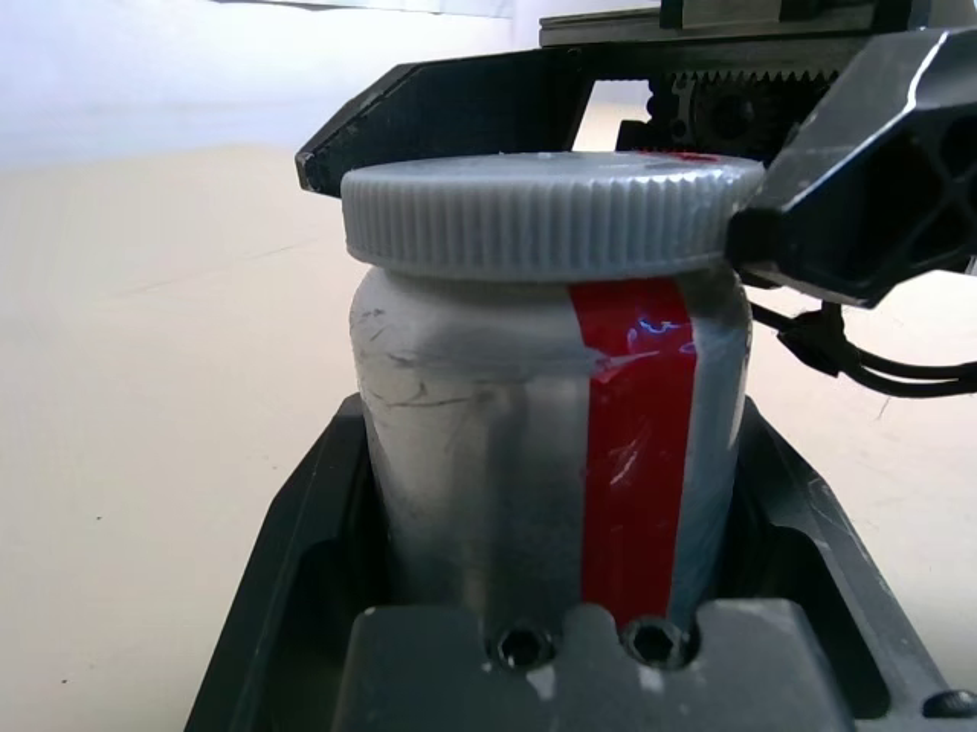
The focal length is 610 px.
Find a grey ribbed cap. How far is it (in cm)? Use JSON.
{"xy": [550, 206], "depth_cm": 6.2}
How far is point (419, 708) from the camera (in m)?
0.05
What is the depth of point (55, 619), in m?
0.19
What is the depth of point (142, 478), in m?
0.25
